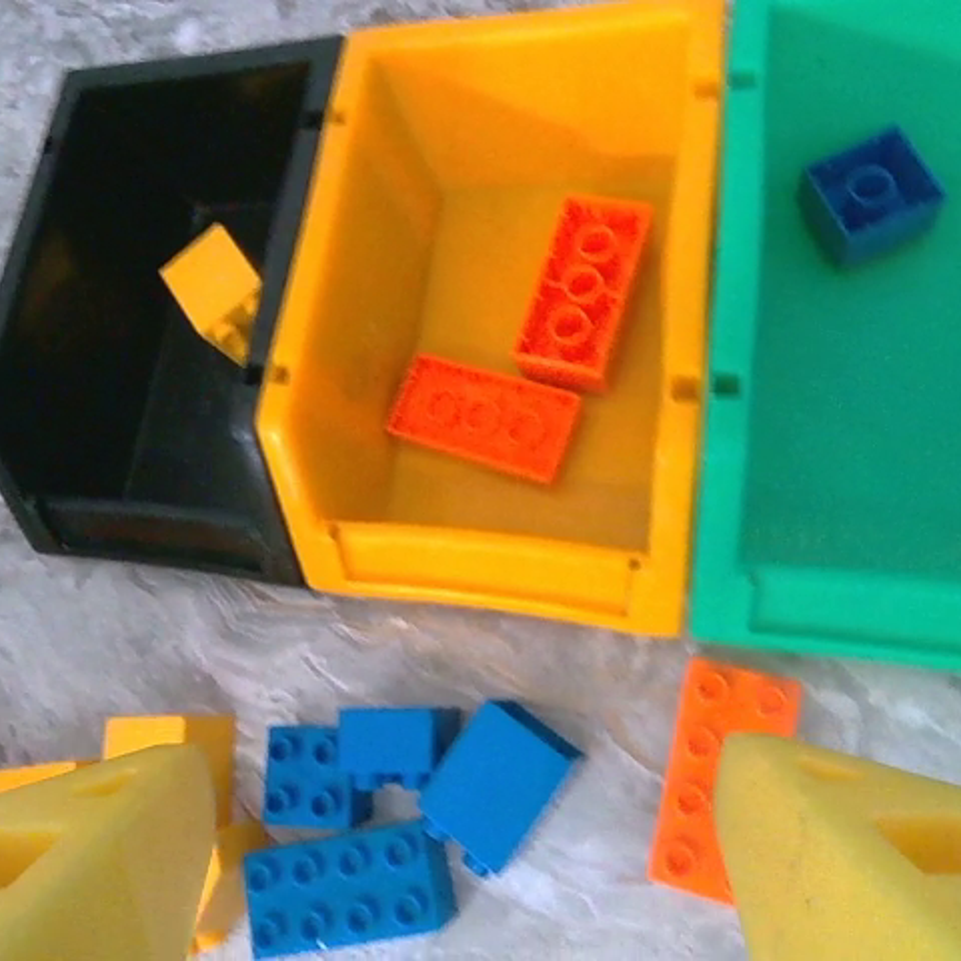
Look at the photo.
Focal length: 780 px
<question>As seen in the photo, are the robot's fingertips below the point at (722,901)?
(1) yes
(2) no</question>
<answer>(2) no</answer>
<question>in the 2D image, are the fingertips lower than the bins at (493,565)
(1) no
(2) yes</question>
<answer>(2) yes</answer>
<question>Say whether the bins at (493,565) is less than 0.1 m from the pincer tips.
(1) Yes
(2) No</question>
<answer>(2) No</answer>
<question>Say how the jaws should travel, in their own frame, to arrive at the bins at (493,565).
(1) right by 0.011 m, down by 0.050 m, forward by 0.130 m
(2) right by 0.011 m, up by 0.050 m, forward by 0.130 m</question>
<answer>(1) right by 0.011 m, down by 0.050 m, forward by 0.130 m</answer>
